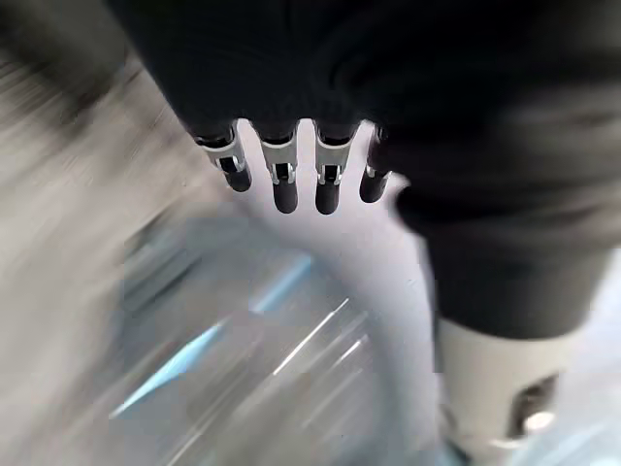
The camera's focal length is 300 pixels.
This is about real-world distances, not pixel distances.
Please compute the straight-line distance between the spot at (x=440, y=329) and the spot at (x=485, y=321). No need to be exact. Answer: approximately 1 inch
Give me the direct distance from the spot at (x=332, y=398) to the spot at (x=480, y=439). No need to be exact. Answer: approximately 6 inches
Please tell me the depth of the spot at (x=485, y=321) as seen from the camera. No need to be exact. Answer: approximately 5 inches
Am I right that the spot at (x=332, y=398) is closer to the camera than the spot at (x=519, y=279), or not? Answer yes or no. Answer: no
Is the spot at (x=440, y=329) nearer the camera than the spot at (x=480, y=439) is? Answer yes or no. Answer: yes
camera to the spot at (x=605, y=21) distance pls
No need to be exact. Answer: approximately 2 inches
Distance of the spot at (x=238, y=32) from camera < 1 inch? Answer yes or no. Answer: no
